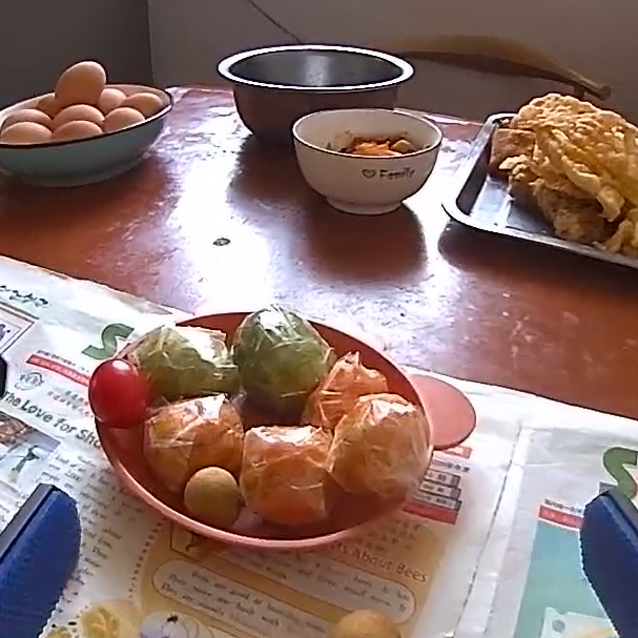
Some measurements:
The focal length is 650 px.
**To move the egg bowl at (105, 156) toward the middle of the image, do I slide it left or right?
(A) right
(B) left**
(A)

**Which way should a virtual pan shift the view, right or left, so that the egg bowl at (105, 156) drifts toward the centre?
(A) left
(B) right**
(A)

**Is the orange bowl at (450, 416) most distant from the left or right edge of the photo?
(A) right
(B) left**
(B)

